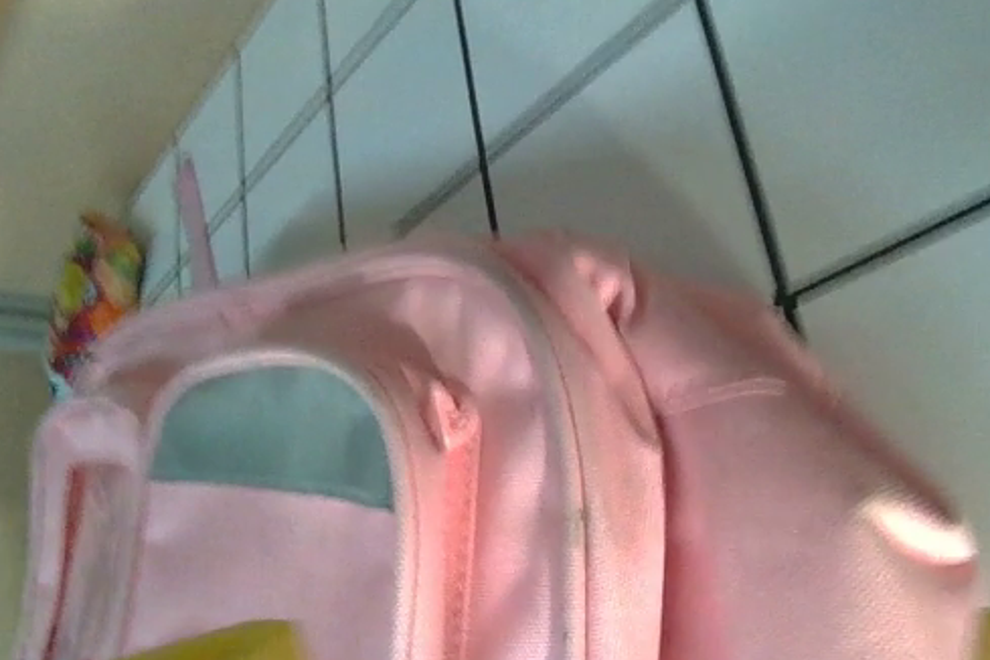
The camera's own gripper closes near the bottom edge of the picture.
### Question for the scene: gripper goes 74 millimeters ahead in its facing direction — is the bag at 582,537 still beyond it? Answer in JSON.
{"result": false}

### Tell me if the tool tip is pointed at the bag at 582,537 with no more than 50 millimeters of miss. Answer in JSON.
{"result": true}

